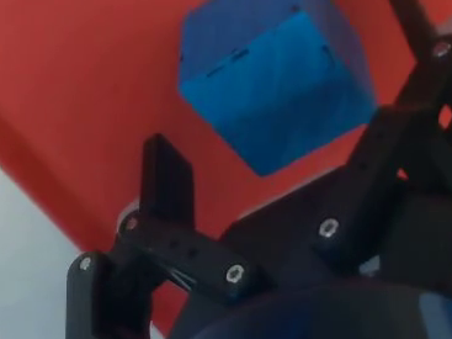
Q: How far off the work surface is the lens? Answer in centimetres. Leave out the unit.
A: 26.0
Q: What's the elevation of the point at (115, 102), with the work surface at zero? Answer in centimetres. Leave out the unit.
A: 0.0
